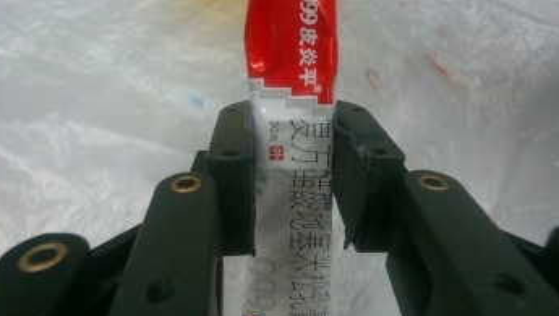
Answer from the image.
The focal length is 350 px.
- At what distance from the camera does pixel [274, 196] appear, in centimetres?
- 9.9 cm.
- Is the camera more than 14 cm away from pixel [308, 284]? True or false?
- False.
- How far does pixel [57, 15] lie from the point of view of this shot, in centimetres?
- 21.3 cm.
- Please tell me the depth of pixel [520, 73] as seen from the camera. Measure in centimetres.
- 21.9 cm.
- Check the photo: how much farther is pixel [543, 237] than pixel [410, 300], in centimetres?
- 9.7 cm.
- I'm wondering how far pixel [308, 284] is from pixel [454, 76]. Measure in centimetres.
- 17.3 cm.
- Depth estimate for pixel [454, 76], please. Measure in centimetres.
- 21.5 cm.
